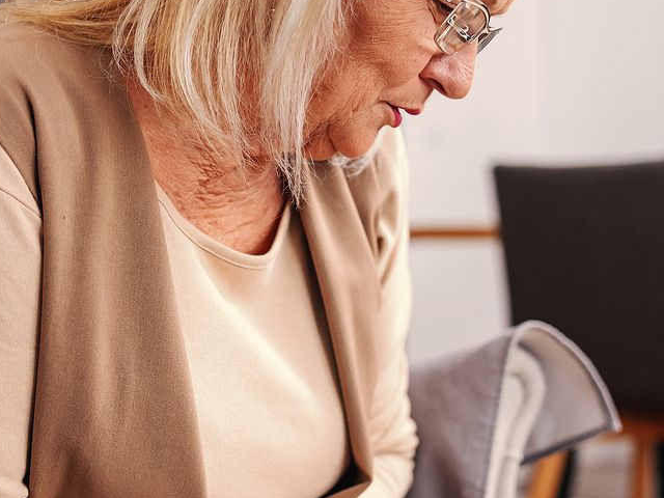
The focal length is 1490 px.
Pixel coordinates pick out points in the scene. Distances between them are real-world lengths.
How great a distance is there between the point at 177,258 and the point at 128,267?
0.25 feet

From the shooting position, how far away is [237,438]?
3.58 ft

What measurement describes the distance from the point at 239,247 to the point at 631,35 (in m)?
4.37

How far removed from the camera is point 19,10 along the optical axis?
1118 mm

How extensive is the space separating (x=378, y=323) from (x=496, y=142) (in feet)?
12.8

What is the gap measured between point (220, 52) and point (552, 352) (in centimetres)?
50

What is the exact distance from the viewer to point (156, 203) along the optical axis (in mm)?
1020

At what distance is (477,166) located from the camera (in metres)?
5.00

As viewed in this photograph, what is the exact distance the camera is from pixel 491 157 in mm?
5124

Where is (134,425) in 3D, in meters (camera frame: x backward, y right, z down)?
(-0.99, -0.13, 0.12)

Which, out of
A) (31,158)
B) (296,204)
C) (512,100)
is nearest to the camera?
(31,158)

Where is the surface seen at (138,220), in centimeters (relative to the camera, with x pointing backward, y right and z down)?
(-101, -13, -2)

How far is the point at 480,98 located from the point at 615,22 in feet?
2.19

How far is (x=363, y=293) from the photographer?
47.9 inches

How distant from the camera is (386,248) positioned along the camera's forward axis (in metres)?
1.31

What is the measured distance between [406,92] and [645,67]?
4.32 metres

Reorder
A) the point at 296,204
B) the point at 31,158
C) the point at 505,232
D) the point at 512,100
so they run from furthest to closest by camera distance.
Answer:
the point at 512,100
the point at 505,232
the point at 296,204
the point at 31,158

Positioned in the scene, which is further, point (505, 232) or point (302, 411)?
point (505, 232)

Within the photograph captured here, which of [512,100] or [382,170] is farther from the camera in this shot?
[512,100]

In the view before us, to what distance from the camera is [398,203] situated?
1.32 m

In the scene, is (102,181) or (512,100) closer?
(102,181)

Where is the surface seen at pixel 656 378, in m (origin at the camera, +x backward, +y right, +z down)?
(-2.58, 0.55, 0.22)

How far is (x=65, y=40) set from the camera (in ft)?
3.52
